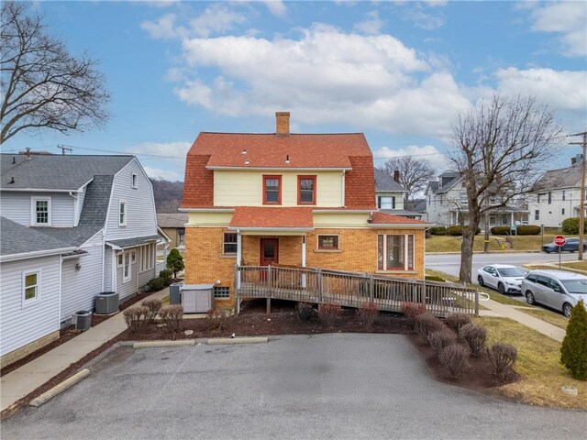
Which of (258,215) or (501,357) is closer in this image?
(501,357)

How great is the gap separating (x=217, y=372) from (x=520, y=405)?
6489 mm

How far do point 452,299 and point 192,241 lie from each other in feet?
34.4

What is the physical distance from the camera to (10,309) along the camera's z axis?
29.9 ft

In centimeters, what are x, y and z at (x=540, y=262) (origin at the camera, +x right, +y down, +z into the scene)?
(2162, 373, 2975)

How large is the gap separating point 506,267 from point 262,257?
1446 cm

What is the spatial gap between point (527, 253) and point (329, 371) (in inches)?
1504

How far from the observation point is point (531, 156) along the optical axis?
18891mm

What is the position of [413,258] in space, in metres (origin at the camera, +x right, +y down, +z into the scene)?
(5.27, 1.72, 14.97)

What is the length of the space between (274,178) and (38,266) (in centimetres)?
923

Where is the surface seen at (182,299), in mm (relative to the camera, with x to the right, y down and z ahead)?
(-4361, 3131, 13422)

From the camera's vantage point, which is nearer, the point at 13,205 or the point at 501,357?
the point at 501,357

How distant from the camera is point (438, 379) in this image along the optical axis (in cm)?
769

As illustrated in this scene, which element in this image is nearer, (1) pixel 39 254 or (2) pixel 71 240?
(1) pixel 39 254

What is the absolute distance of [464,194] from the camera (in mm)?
48250

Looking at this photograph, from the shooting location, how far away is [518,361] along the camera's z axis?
853cm

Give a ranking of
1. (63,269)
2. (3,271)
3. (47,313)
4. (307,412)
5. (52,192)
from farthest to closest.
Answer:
(52,192) > (63,269) > (47,313) > (3,271) > (307,412)

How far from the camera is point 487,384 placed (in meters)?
7.37

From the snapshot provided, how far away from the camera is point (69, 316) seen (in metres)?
12.8

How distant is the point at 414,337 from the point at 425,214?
178 feet

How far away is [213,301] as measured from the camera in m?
13.8

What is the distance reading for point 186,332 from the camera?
36.5 ft

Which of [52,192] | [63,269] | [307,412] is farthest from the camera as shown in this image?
[52,192]
